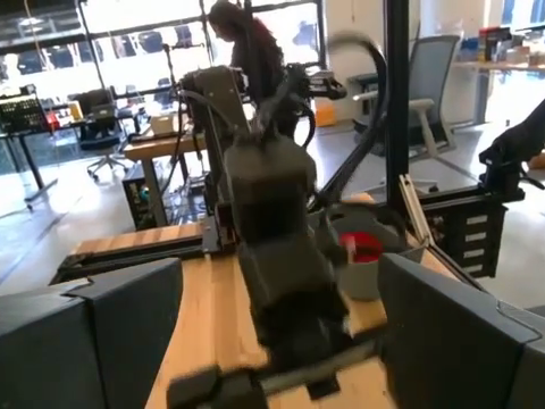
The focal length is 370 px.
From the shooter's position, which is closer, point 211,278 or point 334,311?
point 334,311

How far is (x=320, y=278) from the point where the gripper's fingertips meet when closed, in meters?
0.125

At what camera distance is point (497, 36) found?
3.692m

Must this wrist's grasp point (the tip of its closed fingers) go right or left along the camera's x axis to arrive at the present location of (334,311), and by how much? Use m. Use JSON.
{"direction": "right", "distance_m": 0.036}

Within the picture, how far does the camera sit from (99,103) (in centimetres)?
367.3

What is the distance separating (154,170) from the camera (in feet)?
6.747

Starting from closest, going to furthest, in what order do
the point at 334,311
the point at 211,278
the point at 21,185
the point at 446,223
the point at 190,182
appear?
the point at 334,311, the point at 211,278, the point at 446,223, the point at 190,182, the point at 21,185

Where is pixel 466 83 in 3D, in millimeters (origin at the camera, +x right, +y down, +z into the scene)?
(2004, -1258, 3961)

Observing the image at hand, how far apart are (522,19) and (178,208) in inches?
153.37

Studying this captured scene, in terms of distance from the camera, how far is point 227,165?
25.5 centimetres

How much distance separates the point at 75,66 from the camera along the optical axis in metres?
3.986

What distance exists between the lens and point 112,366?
6.3 cm

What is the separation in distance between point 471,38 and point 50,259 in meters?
4.502

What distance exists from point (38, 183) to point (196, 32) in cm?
249.5

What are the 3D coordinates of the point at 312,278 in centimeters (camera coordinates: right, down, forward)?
(2.4, 4.6, 22.9)

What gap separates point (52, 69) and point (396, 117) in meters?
4.435

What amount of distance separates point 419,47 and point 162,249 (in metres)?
2.417

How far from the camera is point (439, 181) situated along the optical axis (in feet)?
9.743

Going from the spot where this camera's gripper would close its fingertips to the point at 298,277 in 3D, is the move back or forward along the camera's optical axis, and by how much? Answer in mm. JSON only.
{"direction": "forward", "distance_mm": 120}

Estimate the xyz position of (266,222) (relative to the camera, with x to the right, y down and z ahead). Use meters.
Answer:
(-0.005, 0.012, 0.251)

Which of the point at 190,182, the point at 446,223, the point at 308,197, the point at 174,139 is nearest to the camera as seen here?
the point at 308,197

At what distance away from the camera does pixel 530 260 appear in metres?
2.049

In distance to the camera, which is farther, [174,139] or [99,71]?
[99,71]

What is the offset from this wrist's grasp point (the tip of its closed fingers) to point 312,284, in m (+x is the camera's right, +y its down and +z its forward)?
(0.023, 0.029, 0.119)

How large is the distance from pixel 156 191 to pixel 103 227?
118.7 cm

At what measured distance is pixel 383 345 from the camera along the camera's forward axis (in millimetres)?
235

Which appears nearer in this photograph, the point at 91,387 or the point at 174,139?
the point at 91,387
